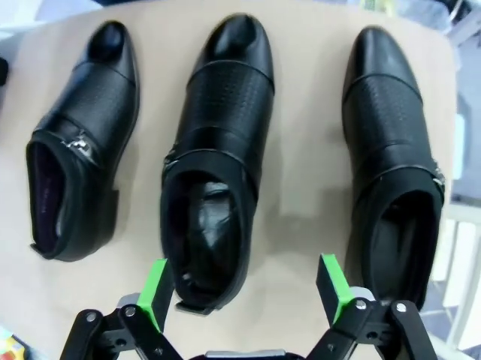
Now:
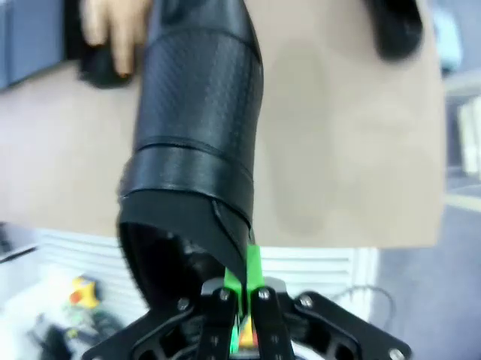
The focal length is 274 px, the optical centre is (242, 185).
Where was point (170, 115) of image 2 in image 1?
moved
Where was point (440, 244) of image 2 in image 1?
hidden
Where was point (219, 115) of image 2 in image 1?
moved
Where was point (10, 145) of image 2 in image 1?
out of view
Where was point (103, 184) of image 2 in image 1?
[20, 302]
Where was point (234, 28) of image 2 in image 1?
moved
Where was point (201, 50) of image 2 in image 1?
moved
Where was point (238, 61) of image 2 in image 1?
moved
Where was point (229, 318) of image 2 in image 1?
on the gripper
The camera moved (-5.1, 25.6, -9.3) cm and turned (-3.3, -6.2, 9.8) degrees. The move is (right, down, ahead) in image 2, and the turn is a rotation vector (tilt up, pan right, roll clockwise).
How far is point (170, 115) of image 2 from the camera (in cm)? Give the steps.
Same point in image 1: it moved, so can't triangulate
Depth by eye ≈ 12.6 cm
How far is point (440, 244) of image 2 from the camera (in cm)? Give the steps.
Same point in image 1: hidden, so can't triangulate
Depth by eye ≈ 114.0 cm
